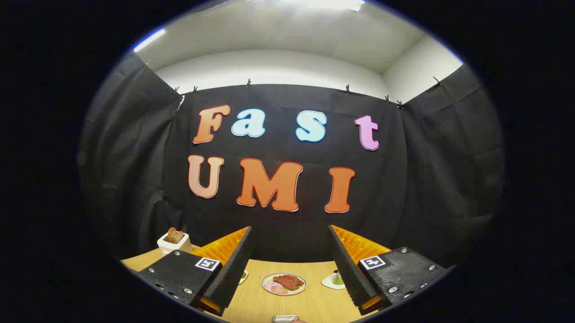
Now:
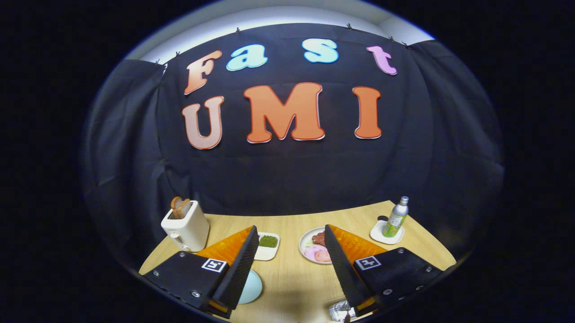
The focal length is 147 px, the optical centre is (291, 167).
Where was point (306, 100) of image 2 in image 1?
[287, 179]
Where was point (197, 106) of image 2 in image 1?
[202, 159]
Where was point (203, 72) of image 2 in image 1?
[211, 127]
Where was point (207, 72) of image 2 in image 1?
[215, 128]
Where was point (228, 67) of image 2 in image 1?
[232, 130]
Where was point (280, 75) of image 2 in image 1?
[272, 149]
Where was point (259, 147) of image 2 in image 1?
[245, 208]
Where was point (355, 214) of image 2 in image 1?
[315, 266]
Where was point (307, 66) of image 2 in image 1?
[295, 144]
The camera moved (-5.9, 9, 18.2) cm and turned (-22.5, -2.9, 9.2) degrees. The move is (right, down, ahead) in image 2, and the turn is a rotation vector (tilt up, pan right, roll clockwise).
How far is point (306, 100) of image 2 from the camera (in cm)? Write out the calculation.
In image 1: (287, 179)
Lens distortion: too large to triangulate
Depth by eye ≈ 61.0 cm
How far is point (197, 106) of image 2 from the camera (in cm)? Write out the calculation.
In image 1: (202, 159)
Lens distortion: too large to triangulate
Depth by eye ≈ 63.8 cm
